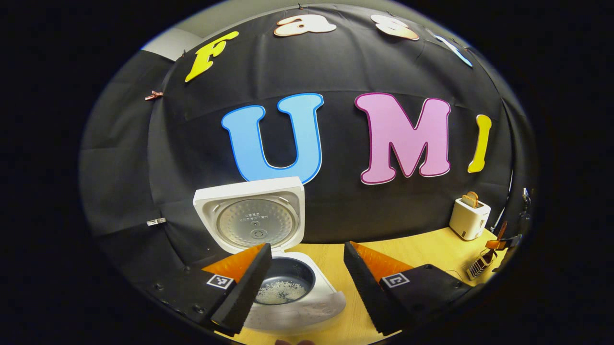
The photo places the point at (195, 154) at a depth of 50.4 cm.
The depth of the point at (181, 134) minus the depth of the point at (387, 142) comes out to 10.1 cm.
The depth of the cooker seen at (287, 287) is 33.5 cm.
